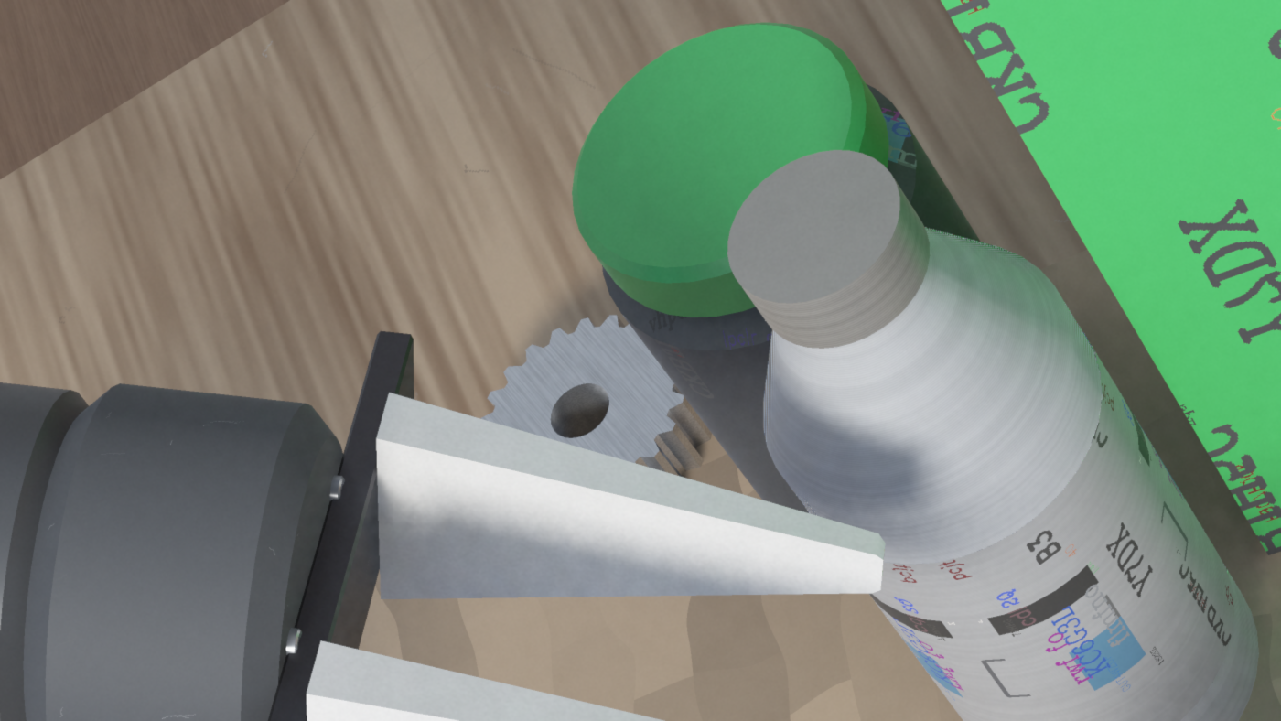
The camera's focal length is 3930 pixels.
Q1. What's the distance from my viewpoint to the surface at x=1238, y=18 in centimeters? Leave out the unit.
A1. 62.2

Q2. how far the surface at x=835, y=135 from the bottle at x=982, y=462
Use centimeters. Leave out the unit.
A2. 8.4

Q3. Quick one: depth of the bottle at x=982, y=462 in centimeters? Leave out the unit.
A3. 64.1

